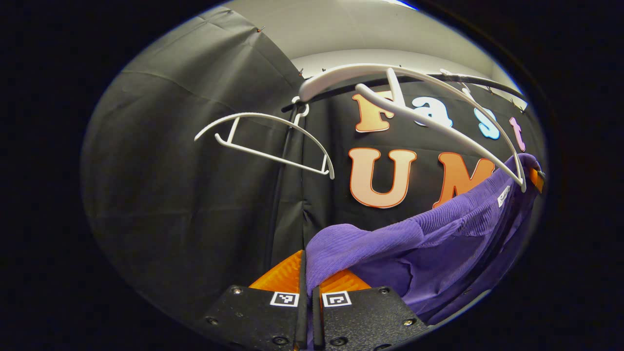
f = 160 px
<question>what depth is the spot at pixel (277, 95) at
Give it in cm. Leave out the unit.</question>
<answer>69</answer>
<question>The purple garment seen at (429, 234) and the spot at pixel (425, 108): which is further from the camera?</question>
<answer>spot at pixel (425, 108)</answer>
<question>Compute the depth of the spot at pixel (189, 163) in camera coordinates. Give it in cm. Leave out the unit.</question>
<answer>32</answer>
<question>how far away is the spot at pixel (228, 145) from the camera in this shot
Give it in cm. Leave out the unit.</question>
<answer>22</answer>
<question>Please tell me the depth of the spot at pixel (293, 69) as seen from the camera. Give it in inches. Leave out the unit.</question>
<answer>33</answer>
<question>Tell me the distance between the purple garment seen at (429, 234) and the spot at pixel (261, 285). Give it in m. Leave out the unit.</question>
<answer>0.14</answer>
